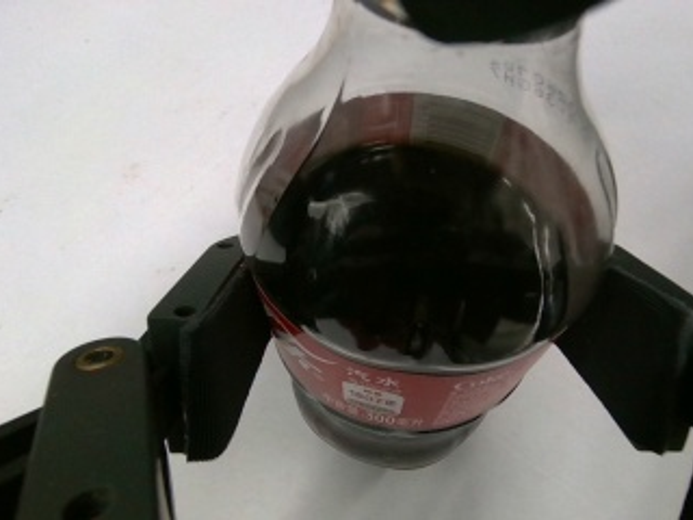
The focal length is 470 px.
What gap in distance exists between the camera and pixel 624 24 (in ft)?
1.012

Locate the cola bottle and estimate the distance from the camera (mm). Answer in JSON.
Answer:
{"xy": [421, 282], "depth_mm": 68}

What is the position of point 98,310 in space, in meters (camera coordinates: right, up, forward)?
(-0.105, -0.022, 0.207)

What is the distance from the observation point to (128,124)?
0.265 meters

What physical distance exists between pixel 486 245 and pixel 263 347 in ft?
0.177

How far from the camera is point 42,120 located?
267 millimetres

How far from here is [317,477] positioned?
17.1cm

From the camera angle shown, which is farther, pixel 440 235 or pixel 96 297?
pixel 96 297

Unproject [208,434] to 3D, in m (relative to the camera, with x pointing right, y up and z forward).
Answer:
(-0.022, -0.029, 0.079)

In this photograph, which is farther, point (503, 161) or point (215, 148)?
point (215, 148)

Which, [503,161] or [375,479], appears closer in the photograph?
[503,161]

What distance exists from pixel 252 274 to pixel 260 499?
117mm

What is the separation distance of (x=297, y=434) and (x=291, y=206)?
130mm

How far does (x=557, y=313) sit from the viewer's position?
74 millimetres

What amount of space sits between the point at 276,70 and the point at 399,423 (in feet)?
0.832

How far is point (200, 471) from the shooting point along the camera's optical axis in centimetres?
17.3

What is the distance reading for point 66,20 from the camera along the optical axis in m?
0.315

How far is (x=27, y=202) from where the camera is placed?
238 millimetres
